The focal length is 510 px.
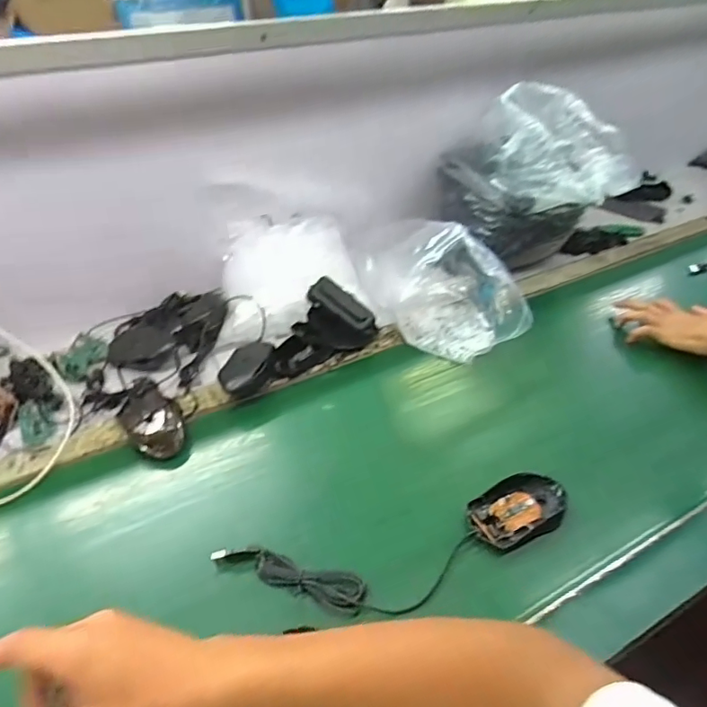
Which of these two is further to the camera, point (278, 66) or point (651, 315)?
point (278, 66)

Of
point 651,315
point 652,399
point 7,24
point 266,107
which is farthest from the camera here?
point 7,24

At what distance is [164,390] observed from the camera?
0.70 metres

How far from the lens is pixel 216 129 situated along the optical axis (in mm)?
1180

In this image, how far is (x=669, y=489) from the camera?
71.1 cm

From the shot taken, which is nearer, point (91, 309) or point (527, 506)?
point (527, 506)

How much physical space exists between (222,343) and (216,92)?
0.68 meters

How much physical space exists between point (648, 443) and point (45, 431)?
79.8 cm

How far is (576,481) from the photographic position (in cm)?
79.1

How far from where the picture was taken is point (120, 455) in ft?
2.05

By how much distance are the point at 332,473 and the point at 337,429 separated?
0.06 m

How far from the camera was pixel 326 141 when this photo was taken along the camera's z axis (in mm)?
1277

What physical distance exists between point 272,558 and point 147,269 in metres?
0.85

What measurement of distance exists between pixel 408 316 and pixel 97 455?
0.48m

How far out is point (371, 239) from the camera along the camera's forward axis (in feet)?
4.59

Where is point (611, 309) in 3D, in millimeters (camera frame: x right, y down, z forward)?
(428, -73, 855)

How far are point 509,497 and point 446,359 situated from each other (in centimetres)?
25.1

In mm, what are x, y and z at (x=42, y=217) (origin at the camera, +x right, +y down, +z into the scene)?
(-598, -261, 987)

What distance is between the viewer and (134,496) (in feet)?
1.90

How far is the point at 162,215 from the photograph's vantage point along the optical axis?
117.3 cm

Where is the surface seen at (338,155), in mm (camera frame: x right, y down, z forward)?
(-39, -498, 1295)

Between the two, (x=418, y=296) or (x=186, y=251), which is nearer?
(x=418, y=296)

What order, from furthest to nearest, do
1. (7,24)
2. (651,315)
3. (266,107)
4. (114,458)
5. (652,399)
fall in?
(7,24) → (266,107) → (651,315) → (652,399) → (114,458)
